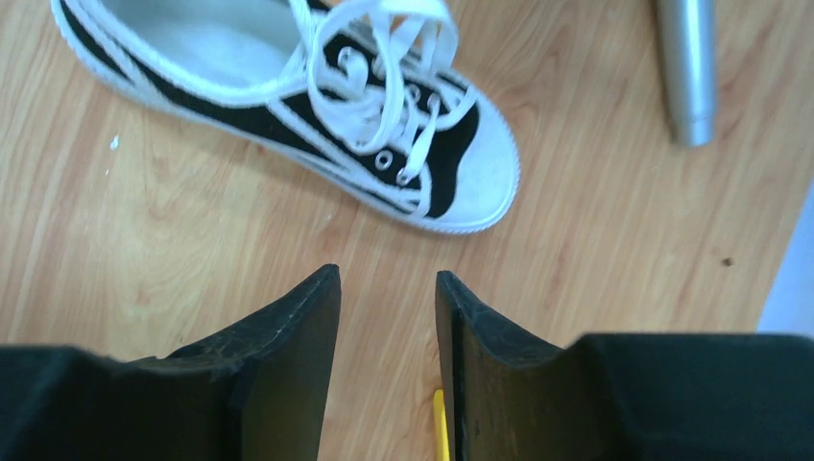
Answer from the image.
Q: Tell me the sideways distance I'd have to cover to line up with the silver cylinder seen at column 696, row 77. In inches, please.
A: I'd say 8.8 in to the right.
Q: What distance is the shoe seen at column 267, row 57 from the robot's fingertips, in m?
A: Distance is 0.130 m.
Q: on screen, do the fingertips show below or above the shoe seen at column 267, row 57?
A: The fingertips appear below the shoe seen at column 267, row 57 in the photo.
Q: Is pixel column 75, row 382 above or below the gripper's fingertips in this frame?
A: Pixel column 75, row 382 appears below the gripper's fingertips in the frame.
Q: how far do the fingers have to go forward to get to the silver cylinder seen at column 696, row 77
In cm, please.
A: 19.9 cm in the pointing direction.
